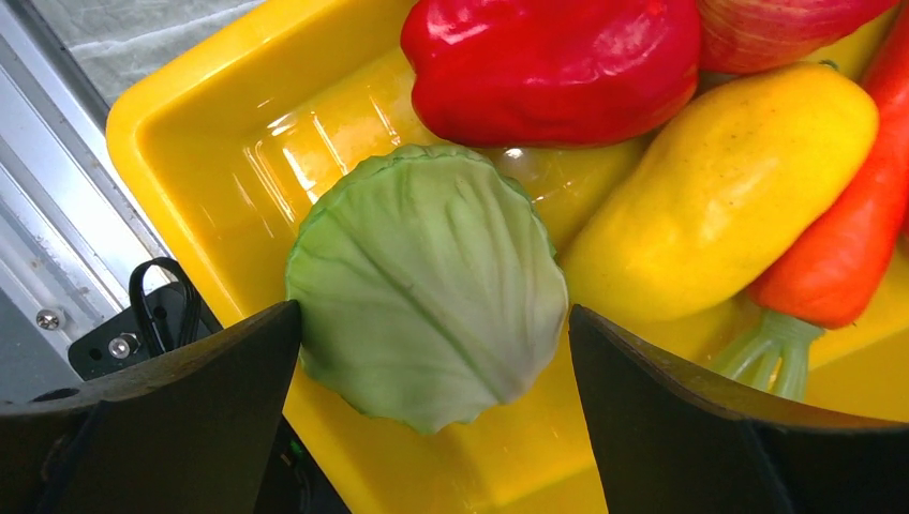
Prompt: How far in the gripper's pointing direction does the red pepper near (547, 72) lie beyond the fingertips?
Response: 4.5 cm from the fingertips.

Prompt: What lateral correction lines the TCP up with the green cabbage near (425, 277)?
Response: About 0.2 cm left.

Prompt: Along the gripper's axis, how far is the yellow tray near (241, 129) ahead of the jaws?
Response: Still 7.5 cm.

Prompt: Which way, and how far, should the hand shift sideways to be centered on the yellow tray near (241, 129)?
Response: 7.9 cm left, roughly.

Prompt: Where does the red pepper near (547, 72) sit laterally compared with the fingertips?
Response: 3.3 cm right, roughly.

